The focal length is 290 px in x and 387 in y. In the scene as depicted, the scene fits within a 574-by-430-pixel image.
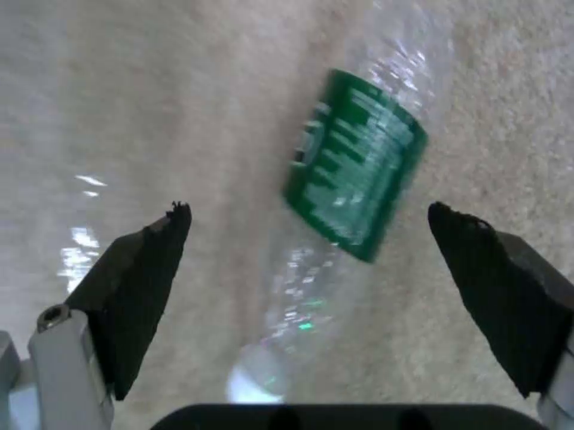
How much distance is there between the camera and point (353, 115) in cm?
13.5

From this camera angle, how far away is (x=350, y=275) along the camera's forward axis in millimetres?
189

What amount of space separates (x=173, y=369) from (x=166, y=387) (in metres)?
0.011

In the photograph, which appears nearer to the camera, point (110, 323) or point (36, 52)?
point (110, 323)

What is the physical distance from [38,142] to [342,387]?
9.31 inches

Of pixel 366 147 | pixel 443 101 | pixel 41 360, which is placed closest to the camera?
pixel 41 360

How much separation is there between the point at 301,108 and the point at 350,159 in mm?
62

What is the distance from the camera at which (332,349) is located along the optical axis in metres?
0.193

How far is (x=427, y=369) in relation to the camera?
192 millimetres

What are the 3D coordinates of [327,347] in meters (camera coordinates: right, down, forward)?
(0.027, 0.066, 0.193)

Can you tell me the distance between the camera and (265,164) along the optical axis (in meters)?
0.187

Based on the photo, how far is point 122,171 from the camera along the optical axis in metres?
0.190

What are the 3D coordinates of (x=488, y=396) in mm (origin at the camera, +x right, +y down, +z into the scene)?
(133, 91, 191)

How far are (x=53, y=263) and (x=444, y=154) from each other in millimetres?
264

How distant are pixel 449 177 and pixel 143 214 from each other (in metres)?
0.199

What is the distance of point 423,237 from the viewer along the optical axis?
7.35 inches

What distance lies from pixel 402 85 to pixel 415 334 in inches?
4.76

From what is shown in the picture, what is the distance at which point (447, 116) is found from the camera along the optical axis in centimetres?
18.2

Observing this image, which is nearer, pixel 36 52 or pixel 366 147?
pixel 366 147

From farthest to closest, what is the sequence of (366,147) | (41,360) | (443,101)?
1. (443,101)
2. (366,147)
3. (41,360)

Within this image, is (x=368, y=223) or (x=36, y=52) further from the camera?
(x=36, y=52)

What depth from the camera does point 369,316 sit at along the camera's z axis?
0.191m

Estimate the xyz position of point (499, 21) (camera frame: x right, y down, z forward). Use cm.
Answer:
(13.0, -8.9, 17.7)
